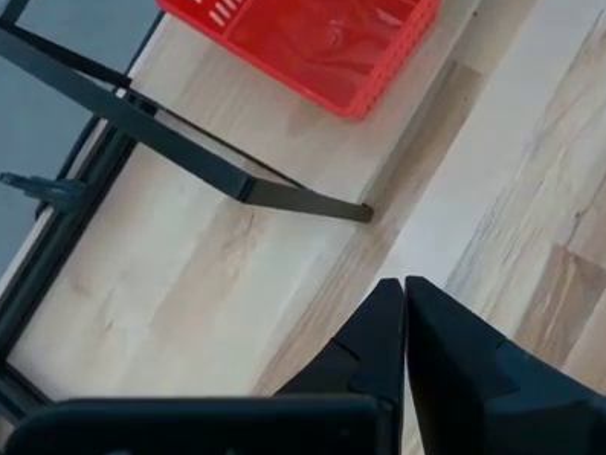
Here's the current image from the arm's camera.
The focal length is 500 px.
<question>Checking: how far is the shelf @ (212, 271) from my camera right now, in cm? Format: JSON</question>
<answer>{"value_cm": 38.2}</answer>
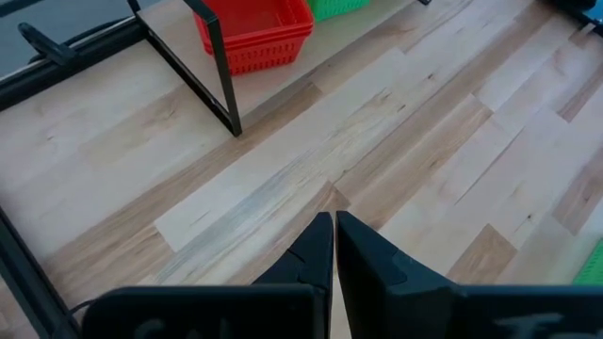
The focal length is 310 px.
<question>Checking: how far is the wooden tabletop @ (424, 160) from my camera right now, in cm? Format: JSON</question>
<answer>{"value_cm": 40.1}</answer>
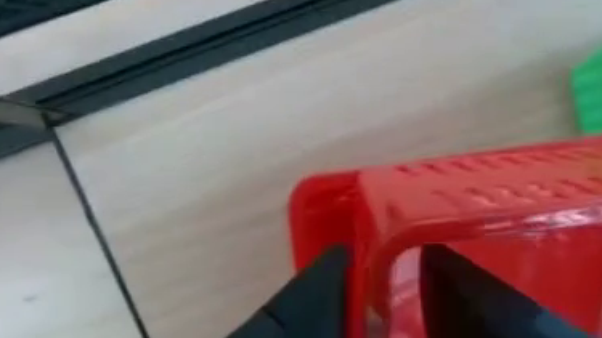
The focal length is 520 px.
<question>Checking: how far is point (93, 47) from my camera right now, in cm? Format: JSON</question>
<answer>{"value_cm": 22.0}</answer>
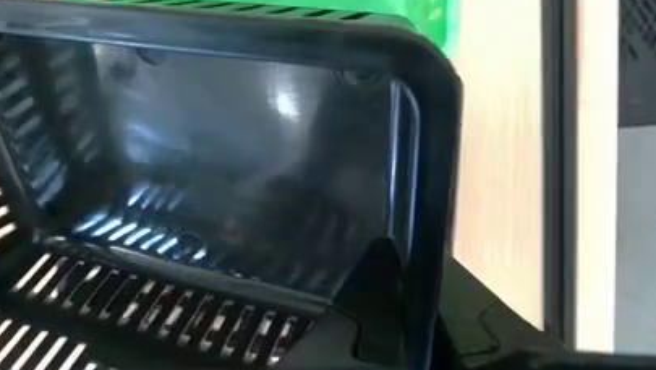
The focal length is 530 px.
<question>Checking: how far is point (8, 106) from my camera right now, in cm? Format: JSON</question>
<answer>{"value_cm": 18.0}</answer>
